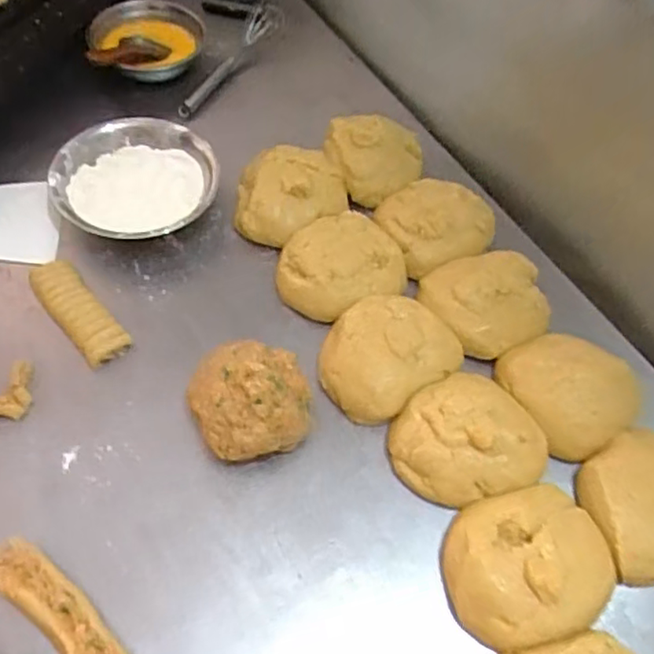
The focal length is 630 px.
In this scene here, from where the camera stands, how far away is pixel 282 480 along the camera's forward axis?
0.622 m

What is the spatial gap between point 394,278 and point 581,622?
381 millimetres

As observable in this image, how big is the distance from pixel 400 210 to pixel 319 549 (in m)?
0.395

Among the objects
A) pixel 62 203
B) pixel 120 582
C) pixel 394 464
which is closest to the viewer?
pixel 120 582

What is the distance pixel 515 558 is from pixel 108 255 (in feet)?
1.783

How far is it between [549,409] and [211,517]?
35.2cm

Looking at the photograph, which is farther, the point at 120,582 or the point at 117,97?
the point at 117,97

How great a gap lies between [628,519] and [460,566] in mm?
166

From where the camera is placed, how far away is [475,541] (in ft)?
1.855

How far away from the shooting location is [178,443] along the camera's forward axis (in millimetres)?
627

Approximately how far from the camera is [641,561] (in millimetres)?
571

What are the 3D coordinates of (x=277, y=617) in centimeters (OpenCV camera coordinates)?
(-4.3, 25.5, 55.0)

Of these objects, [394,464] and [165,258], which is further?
[165,258]

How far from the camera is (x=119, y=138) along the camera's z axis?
2.569ft

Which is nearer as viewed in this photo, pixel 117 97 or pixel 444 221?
pixel 444 221

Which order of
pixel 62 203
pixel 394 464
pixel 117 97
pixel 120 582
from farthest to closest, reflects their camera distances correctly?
pixel 117 97, pixel 62 203, pixel 394 464, pixel 120 582

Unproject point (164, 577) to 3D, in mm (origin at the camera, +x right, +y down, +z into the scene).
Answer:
(-146, 225, 562)

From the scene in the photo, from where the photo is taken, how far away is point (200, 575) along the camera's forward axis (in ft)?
1.853

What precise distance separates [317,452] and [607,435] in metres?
0.295

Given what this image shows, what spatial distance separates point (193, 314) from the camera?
2.310 feet

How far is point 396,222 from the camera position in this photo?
0.736 metres

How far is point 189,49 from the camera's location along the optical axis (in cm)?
88.7

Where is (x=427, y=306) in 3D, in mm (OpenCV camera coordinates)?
(110, -23, 690)
